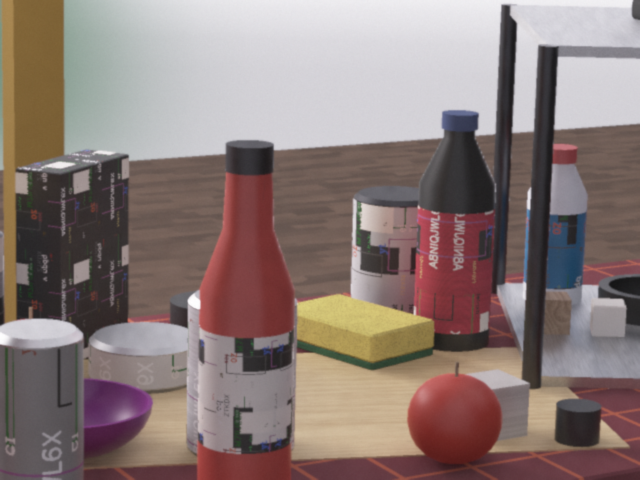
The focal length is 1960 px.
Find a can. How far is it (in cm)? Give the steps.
Pixel: (385, 246)
Edges: (382, 305), (386, 186)
Apparent size = √((386 - 382)² + (305 - 186)²) = 119 px
True size ≈ 10.6 cm
Depth = focal length × true size / apparent size = 1960 × 10.6 / 119 = 174.6 cm
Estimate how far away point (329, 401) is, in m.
1.46
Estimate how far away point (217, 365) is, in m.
1.21
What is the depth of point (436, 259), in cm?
159.2
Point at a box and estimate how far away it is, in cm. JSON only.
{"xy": [74, 240], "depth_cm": 152.1}
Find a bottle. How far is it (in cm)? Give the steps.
Pixel: (456, 238)
Edges: (450, 351), (460, 110)
Apparent size = √((460 - 450)² + (351 - 110)²) = 241 px
True size ≈ 19.7 cm
Depth = focal length × true size / apparent size = 1960 × 19.7 / 241 = 160.2 cm
